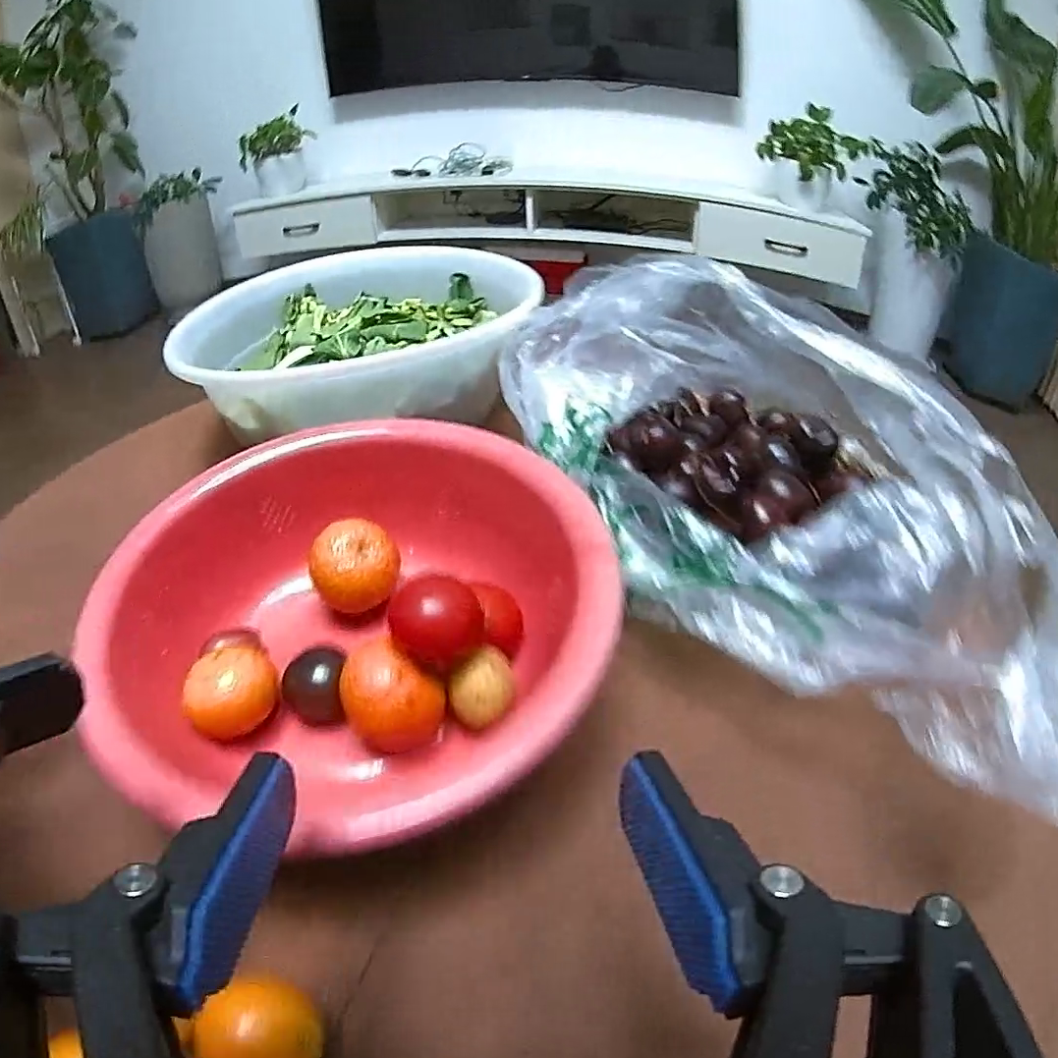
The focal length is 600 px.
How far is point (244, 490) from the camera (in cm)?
25.6
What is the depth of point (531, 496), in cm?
22.8
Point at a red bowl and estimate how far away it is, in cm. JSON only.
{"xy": [217, 534], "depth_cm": 25.2}
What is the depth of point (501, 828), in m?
0.193
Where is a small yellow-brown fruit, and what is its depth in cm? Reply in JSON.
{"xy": [481, 687], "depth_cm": 20.6}
